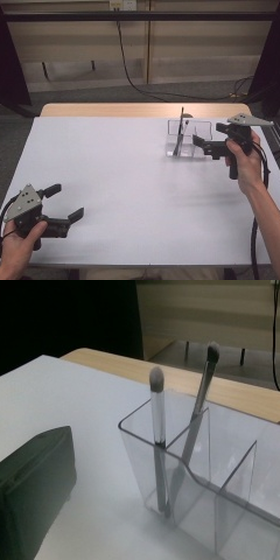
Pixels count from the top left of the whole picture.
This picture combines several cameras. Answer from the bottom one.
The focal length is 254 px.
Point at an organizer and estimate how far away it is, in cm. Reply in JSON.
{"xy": [214, 472], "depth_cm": 24.1}
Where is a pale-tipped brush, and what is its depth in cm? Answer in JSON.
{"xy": [156, 438], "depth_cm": 16.6}
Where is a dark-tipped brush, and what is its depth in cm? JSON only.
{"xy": [201, 405], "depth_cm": 19.4}
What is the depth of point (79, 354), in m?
0.621
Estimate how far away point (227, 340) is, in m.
1.488
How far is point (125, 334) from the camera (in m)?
1.295
